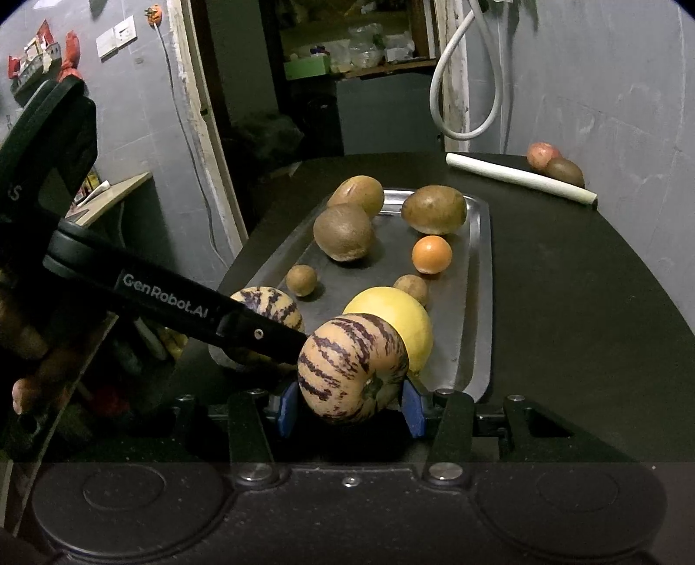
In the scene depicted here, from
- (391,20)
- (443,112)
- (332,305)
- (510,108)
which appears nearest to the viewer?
(332,305)

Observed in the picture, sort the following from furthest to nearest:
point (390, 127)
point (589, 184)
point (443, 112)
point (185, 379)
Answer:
point (390, 127), point (443, 112), point (589, 184), point (185, 379)

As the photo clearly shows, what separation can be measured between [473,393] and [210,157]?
3.154ft

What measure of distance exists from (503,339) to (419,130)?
3.530 ft

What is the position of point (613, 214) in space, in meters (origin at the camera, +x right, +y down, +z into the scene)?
(0.345, -0.112, 0.319)

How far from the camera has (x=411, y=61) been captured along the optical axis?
0.930 metres

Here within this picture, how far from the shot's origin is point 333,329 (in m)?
0.123

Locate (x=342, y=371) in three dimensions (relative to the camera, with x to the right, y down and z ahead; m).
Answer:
(-0.004, 0.026, 0.115)

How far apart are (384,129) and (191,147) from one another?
67.9 cm

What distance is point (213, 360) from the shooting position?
21.7 centimetres

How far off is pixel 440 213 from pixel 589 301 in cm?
16.5

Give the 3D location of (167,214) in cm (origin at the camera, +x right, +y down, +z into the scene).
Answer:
(-63.4, -28.8, 95.7)

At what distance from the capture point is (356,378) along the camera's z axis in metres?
0.116

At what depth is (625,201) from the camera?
28.6 centimetres

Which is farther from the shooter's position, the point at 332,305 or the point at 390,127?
the point at 390,127

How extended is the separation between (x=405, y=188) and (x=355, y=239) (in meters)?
0.157

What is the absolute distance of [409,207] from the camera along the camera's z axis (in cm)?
31.6

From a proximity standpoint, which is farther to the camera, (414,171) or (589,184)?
(414,171)

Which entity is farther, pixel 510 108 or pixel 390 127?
pixel 390 127

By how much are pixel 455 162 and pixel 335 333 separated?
445mm

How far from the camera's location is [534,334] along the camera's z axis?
21.9cm

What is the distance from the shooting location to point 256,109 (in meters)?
1.669

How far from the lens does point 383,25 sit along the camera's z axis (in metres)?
1.419
